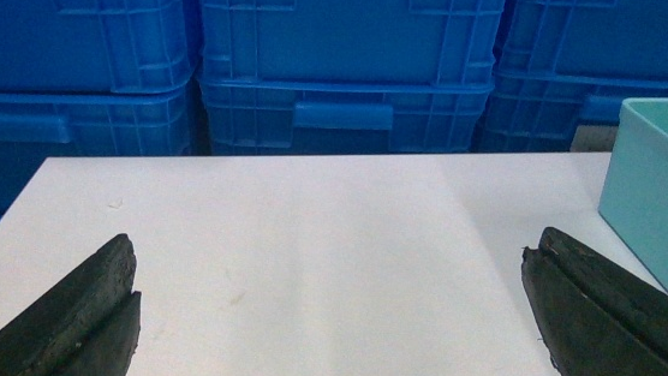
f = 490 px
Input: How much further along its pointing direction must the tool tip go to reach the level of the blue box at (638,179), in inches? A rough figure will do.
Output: 8 in
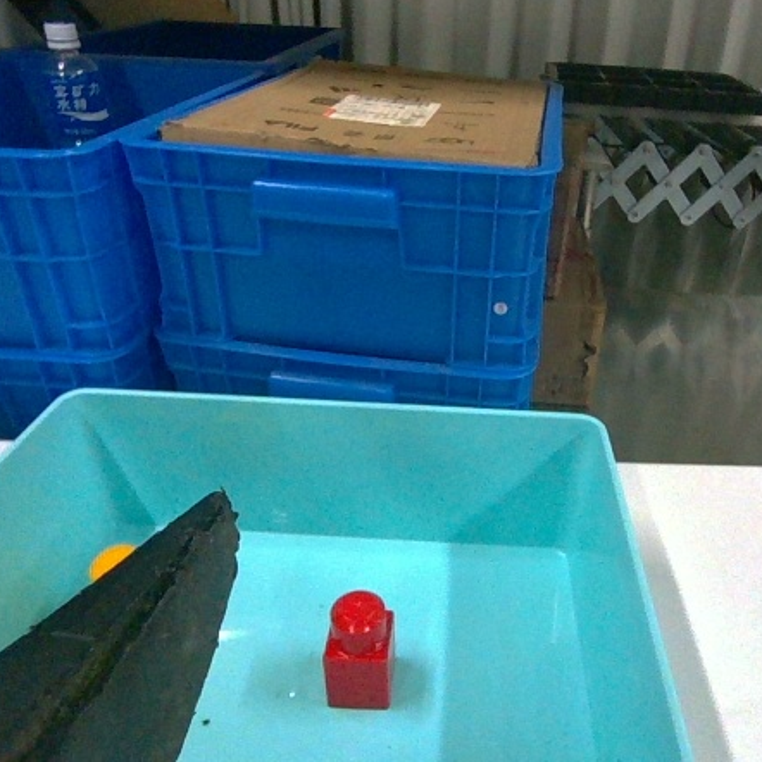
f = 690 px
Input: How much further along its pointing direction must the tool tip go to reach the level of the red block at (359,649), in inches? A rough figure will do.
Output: 5 in
